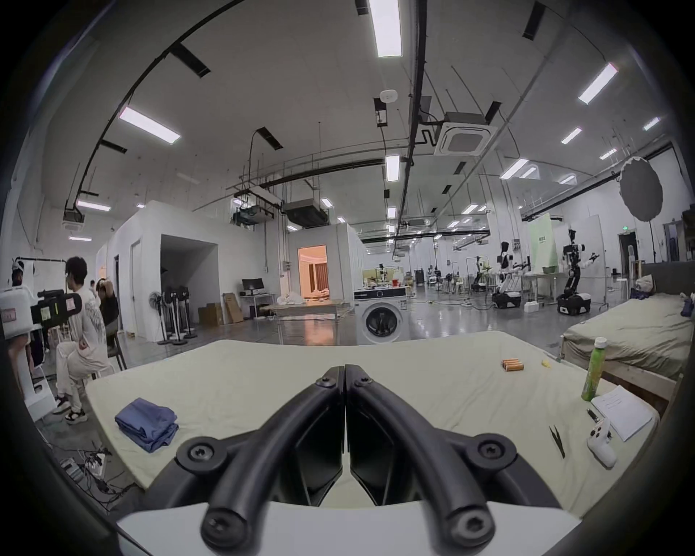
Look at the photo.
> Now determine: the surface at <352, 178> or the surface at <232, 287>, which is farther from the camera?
The surface at <352, 178>
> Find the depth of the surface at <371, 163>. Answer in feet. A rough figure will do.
Approx. 15 feet
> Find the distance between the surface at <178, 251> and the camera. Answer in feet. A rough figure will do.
Approx. 17 feet
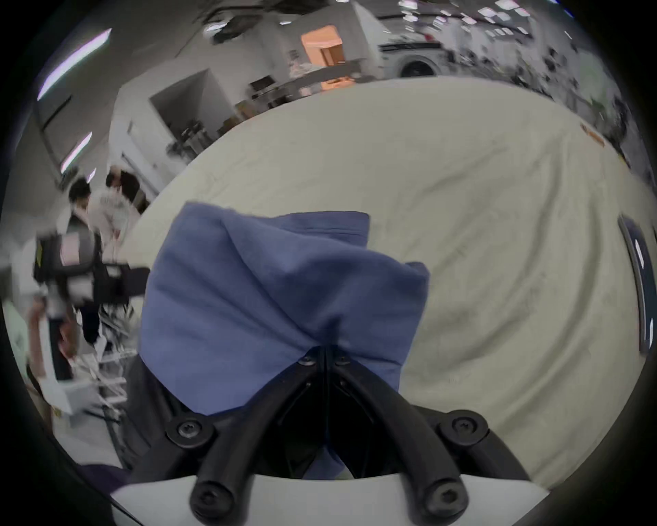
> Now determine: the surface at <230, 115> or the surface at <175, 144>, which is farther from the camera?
The surface at <230, 115>
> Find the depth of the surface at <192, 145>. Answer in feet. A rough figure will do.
Approx. 10 feet
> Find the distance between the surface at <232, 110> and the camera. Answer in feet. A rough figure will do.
Approx. 13 feet
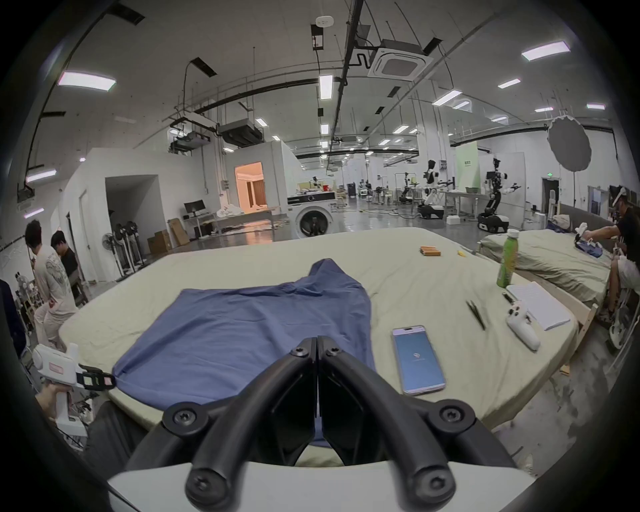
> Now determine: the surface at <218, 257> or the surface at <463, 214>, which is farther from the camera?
The surface at <463, 214>
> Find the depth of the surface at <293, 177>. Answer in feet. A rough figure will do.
Approx. 25 feet
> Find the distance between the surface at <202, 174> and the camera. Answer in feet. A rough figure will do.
Approx. 19 feet
